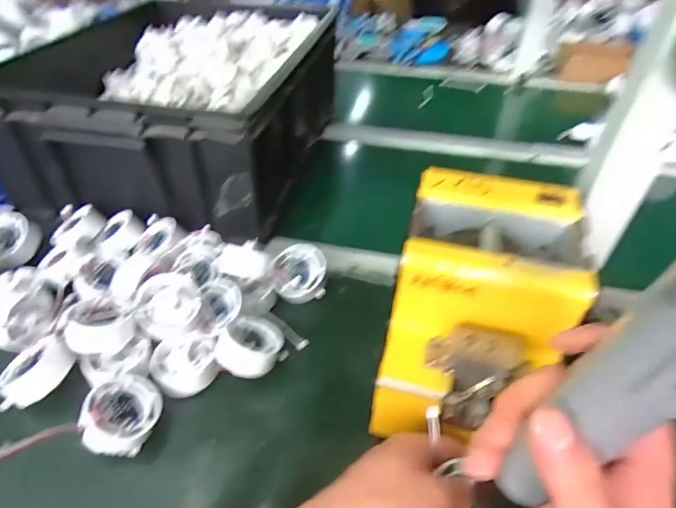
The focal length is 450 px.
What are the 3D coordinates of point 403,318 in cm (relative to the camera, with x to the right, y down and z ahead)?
(5.0, 5.0, 34.0)

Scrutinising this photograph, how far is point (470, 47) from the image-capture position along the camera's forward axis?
1.097 m

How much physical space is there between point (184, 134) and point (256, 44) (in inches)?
12.56

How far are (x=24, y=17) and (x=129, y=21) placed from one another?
0.154 metres

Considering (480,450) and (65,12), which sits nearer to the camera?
(480,450)

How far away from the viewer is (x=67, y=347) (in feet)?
1.226

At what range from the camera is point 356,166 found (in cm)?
75.1

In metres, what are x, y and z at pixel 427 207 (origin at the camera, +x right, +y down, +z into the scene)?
(0.073, -0.037, 0.366)

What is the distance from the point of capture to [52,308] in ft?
1.437

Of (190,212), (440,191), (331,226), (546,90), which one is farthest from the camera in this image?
(546,90)

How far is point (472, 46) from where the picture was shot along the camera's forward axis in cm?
109.5

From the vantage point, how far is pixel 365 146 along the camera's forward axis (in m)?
0.748

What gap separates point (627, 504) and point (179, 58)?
0.726 metres

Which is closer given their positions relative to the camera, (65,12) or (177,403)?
(177,403)

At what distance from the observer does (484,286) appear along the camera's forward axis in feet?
1.000

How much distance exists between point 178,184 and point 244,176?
7.7cm

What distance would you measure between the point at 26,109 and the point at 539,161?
2.326 ft

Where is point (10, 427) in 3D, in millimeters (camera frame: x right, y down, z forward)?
(-282, 149, 369)

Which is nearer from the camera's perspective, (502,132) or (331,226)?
(331,226)

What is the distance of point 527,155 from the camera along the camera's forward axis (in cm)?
75.0

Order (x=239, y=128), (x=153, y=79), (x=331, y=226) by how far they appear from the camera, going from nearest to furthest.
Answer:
1. (x=239, y=128)
2. (x=153, y=79)
3. (x=331, y=226)

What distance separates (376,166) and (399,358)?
49.6 centimetres

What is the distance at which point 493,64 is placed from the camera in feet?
3.434
